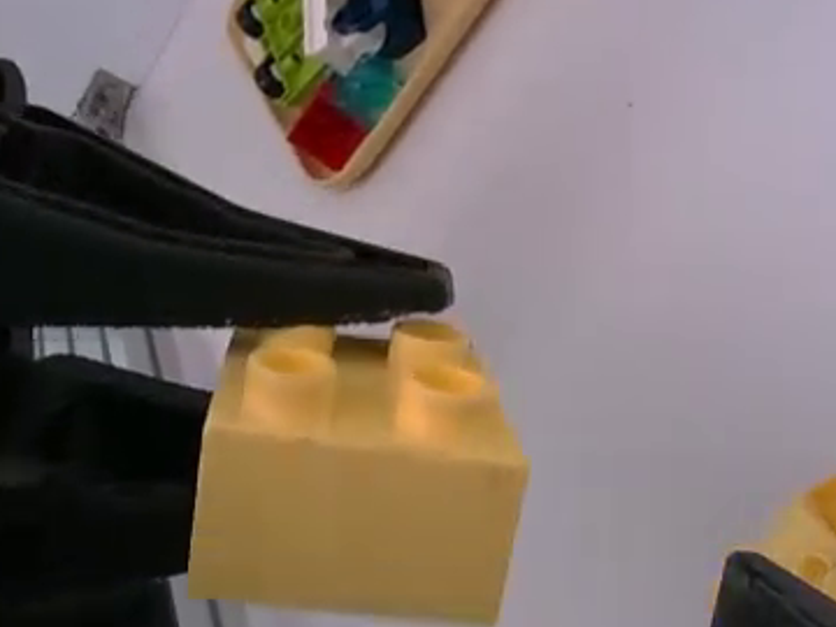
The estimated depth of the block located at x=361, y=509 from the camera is 9.2 centimetres.
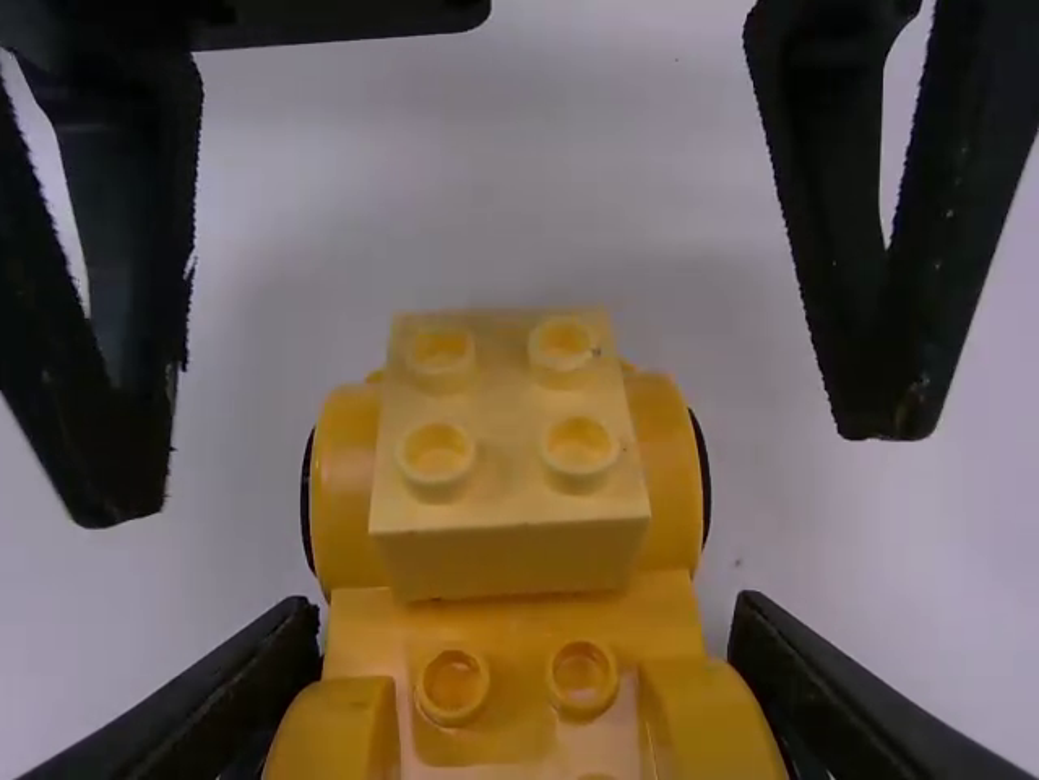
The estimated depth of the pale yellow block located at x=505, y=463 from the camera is 7.6 centimetres.
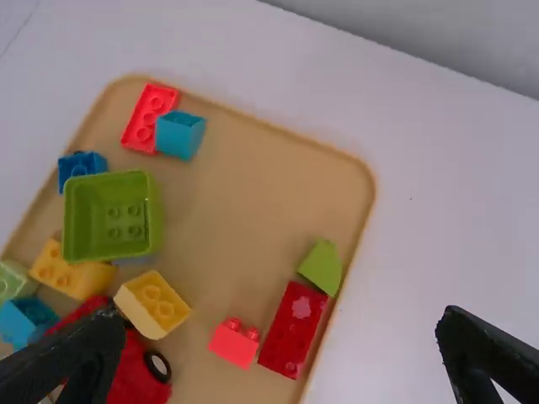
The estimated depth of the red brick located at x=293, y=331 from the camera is 24.1 centimetres.
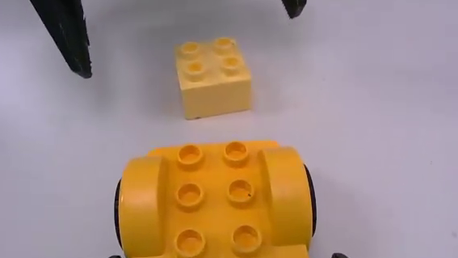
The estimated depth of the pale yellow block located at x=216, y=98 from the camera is 14.7 centimetres.
